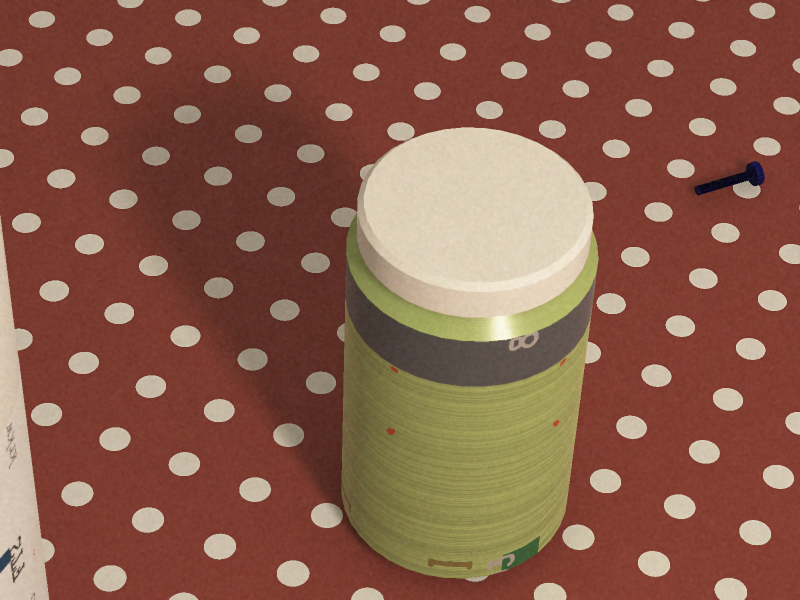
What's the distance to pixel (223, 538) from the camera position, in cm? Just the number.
80.4
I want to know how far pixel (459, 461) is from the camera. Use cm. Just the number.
74.4
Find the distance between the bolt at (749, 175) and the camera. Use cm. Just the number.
93.0
